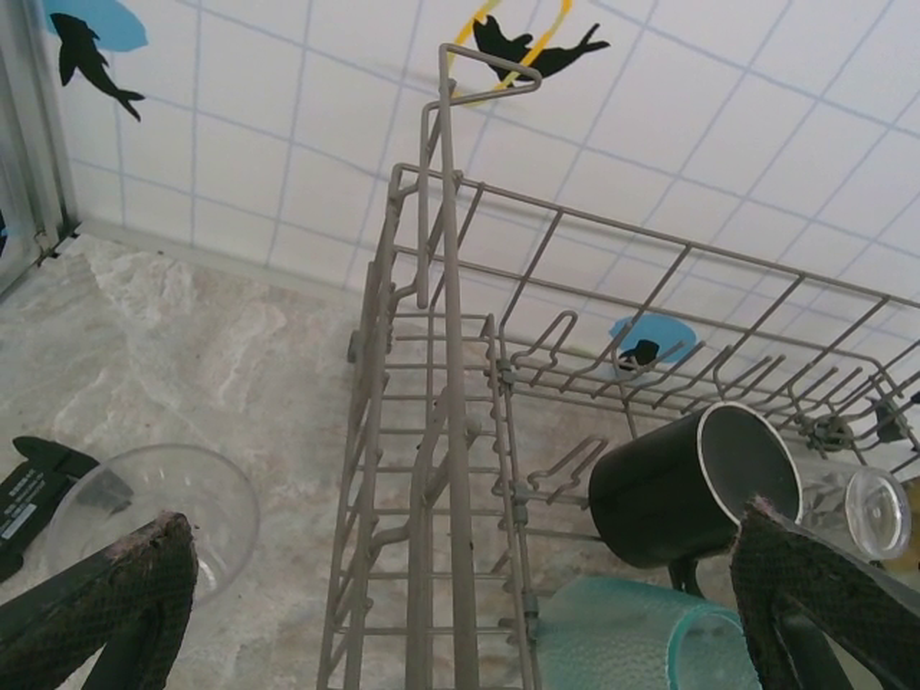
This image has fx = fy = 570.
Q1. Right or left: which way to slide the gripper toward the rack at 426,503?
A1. For the rack at 426,503, it's left.

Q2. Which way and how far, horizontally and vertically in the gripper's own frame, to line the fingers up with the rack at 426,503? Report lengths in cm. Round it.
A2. It's 1 cm left and 4 cm down.

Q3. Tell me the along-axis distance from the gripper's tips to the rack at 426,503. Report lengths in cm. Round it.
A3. Something like 6 cm.

